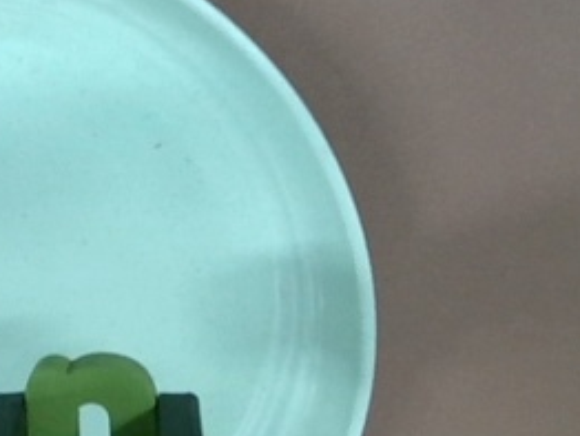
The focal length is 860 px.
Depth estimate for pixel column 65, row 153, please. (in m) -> around 0.206 meters
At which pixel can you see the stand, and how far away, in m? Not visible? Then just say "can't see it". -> can't see it
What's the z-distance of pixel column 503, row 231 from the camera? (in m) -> around 0.232 meters
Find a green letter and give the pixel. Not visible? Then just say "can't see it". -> column 56, row 428
